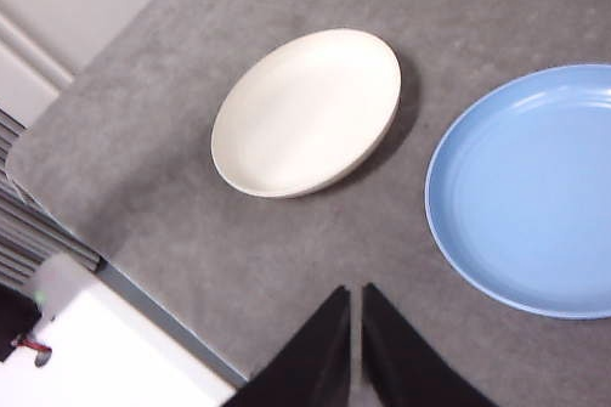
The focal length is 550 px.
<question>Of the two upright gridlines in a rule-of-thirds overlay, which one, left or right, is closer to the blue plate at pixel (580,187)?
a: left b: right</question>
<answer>b</answer>
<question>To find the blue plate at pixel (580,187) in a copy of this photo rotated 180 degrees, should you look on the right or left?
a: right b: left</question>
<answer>b</answer>
